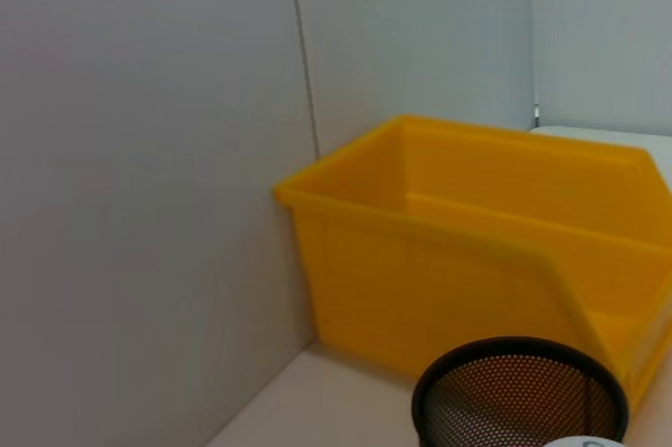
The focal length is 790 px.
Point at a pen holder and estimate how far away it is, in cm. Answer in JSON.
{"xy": [520, 395], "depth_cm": 34.6}
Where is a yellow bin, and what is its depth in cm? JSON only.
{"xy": [510, 252], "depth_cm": 38.7}
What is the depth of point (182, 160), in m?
0.407
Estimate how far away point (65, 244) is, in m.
0.354
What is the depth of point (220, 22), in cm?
41.9
